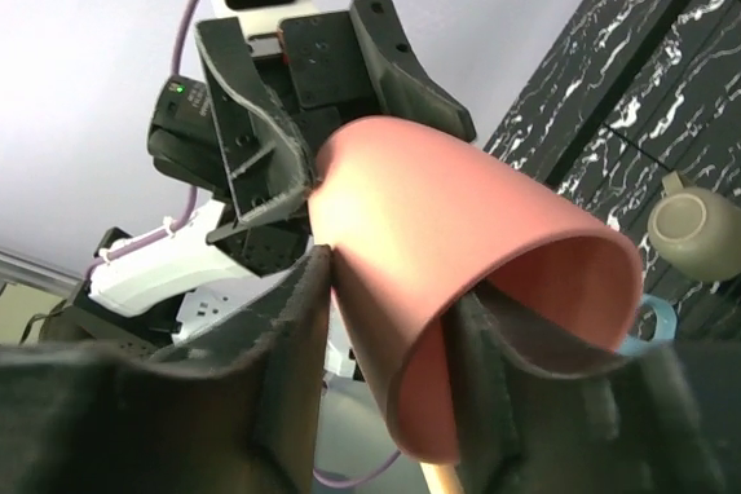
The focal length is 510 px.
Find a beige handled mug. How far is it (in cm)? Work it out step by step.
Position in the image: (701, 232)
Edge pixels: (681, 271), (720, 195)
Span in pixels = √((720 - 681)² + (271 - 195)²) = 85 px
Actual span ≈ 6.3 cm
Depth = focal length × actual span / span in pixels = 510 × 6.3 / 85 = 37.8 cm
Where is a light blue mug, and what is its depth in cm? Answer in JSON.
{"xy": [664, 329], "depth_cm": 38.2}
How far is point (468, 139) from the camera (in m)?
0.19
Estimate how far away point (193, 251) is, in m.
0.41
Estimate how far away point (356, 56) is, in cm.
26.5
